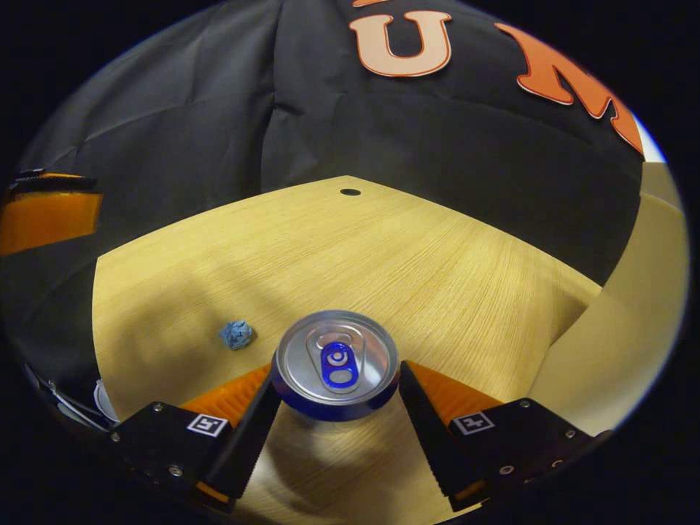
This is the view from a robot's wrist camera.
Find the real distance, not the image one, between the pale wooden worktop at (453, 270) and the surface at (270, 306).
26.0 cm

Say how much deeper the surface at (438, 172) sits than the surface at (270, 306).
25.4 cm

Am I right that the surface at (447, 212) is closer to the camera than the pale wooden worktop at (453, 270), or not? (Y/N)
N

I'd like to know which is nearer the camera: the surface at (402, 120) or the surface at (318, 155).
the surface at (402, 120)

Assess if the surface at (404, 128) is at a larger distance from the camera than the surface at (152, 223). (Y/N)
N

